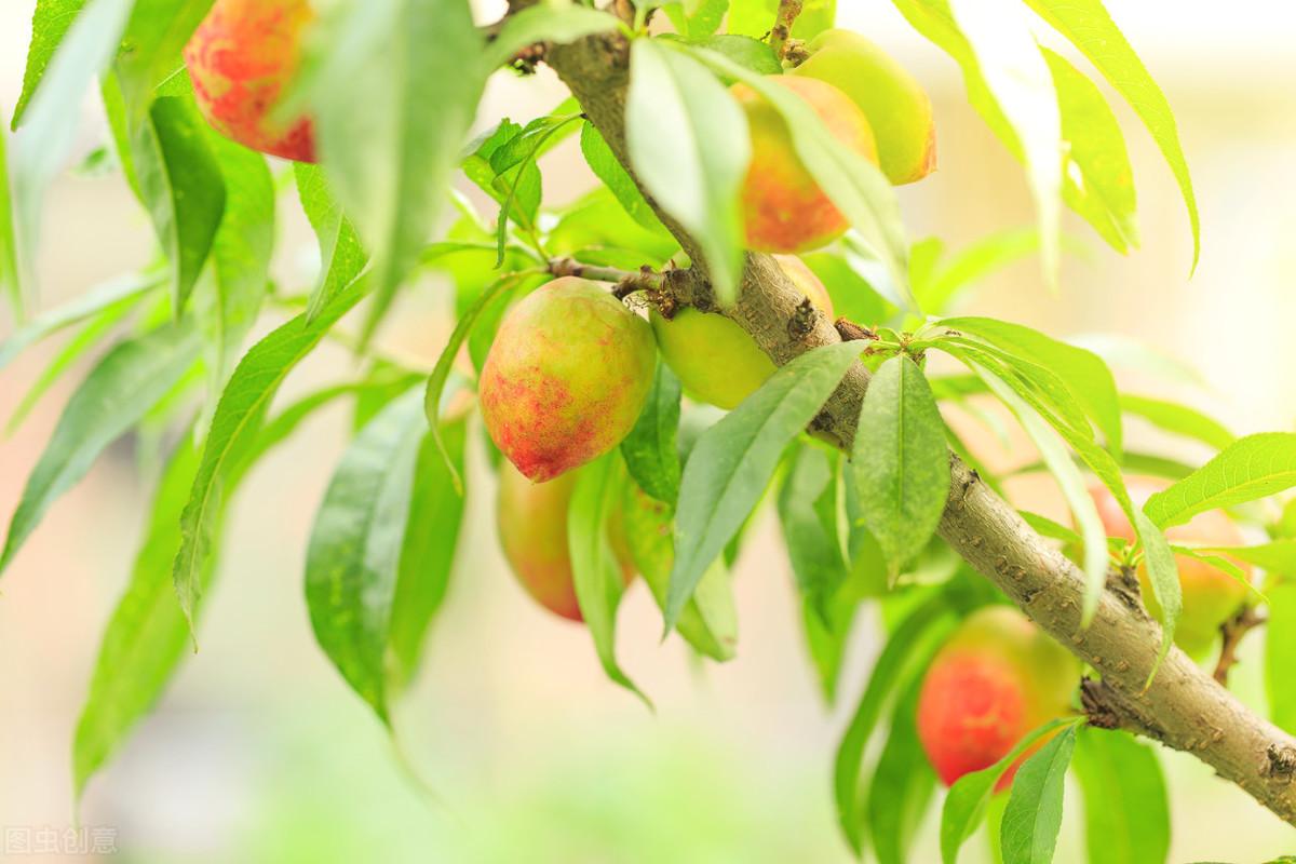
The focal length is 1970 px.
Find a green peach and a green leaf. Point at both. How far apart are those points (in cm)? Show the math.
Green peach: pixel (564, 377), depth ≈ 43.6 cm
Green leaf: pixel (154, 606), depth ≈ 61.2 cm
Offset in the image plane ≈ 15.0 cm
Depth offset = 61.2 - 43.6 = 17.6 cm
Total distance = √(offset in the image plane² + depth offset²) = √(15.0² + 17.6²) = 23.1 cm
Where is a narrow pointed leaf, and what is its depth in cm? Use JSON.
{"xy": [363, 547], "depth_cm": 54.6}
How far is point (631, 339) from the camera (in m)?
0.445
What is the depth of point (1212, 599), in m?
0.533
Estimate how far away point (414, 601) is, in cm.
63.4
